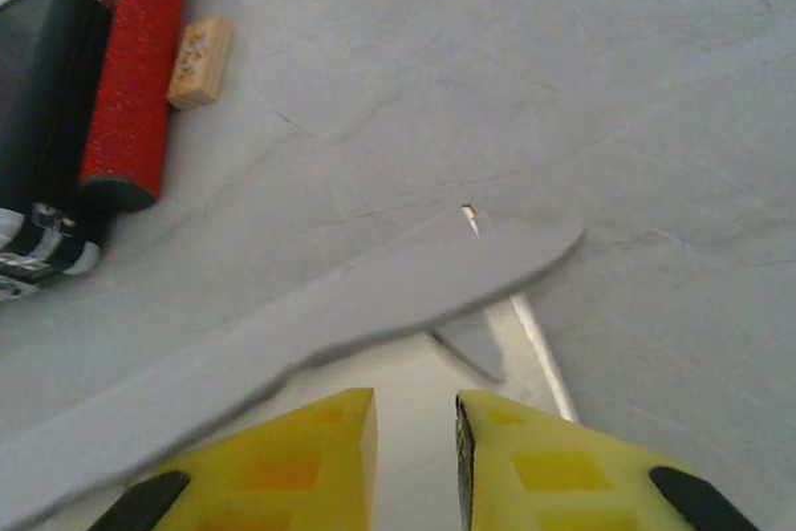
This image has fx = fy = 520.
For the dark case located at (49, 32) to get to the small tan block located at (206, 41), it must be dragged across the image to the right.
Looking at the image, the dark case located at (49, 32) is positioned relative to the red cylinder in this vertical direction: up.
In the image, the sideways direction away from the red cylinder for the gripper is right.
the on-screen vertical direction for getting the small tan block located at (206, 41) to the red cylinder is down
